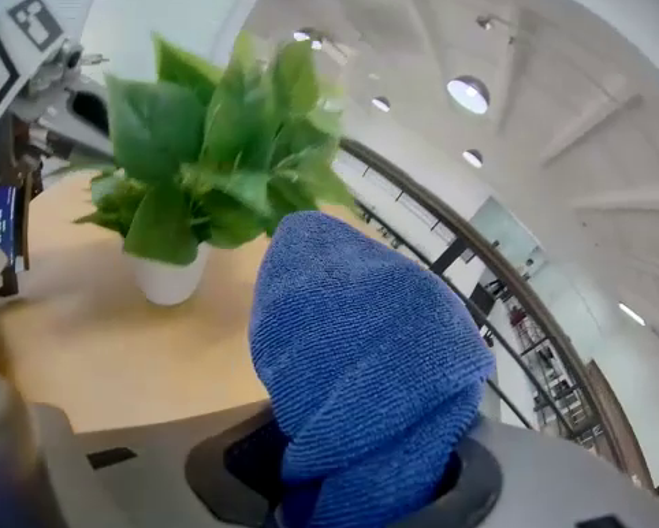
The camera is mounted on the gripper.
### Tell me the distance from the viewpoint to the white pot @ [174, 274].
0.21 m.

### What is the depth value of the cloth @ [364, 341]?
0.07 m.

### Depth reading at the spot at pixel [434, 160]?
4.52 m.

### Give me the depth of the spot at pixel [450, 331].
0.07 m.

### Can you tell how far the spot at pixel [471, 121] is from the camera?
3.50 m.

### Distance of the white pot @ [174, 274] relative to the spot at pixel [486, 121]?
5.48 m.

### Range to the spot at pixel [360, 272]?
0.09 m.

### Report the depth value at the spot at pixel [406, 159].
4.89 m.

